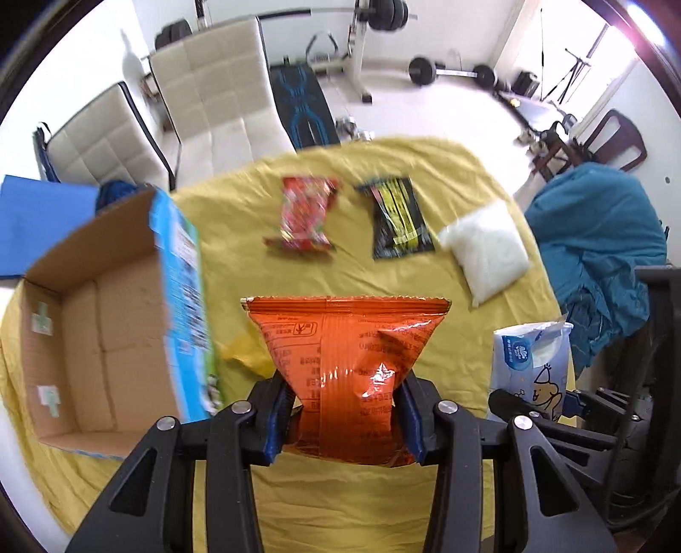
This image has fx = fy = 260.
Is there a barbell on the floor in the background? Yes, a barbell is on the floor in the background.
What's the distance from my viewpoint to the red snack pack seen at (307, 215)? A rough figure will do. Close to 31 cm.
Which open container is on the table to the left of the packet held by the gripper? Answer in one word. Box
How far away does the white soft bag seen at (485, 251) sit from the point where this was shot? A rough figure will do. I'd estimate 28 cm.
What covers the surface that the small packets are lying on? They are lying on a yellow cloth.
